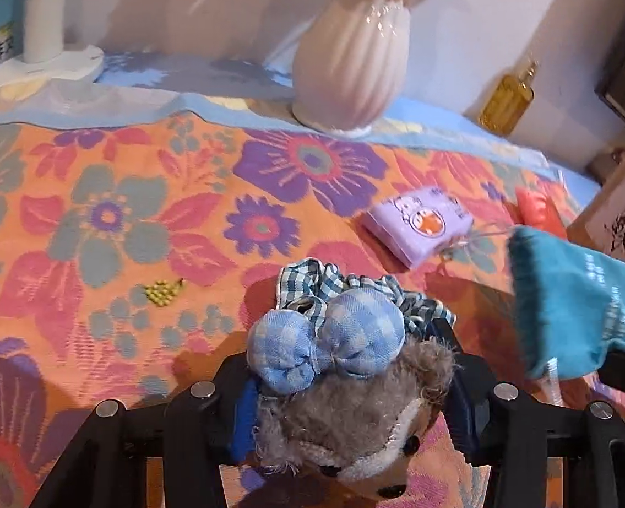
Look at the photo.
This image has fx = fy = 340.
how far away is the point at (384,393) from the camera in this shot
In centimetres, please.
8.5cm
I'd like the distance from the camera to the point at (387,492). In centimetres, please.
7.5cm
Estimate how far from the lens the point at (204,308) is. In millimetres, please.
137mm
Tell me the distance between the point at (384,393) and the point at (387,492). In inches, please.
1.2in
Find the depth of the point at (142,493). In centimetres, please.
5.8cm
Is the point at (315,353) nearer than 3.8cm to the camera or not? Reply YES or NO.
NO
